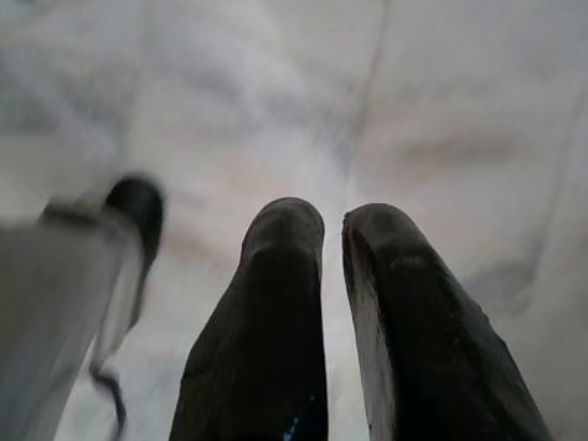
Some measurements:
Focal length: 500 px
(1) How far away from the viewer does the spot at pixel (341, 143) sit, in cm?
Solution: Somewhere near 67.1 cm.
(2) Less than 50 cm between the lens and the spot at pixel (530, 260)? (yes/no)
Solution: No
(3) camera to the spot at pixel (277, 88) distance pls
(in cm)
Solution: About 64.7 cm from the camera.
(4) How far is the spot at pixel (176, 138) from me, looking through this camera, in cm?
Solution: The spot at pixel (176, 138) sits about 64.4 cm away.
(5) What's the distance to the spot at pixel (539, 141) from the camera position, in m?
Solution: Roughly 0.766 m from the viewpoint.
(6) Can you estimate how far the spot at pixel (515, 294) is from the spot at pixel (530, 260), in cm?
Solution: Around 6.0 cm, point to point.
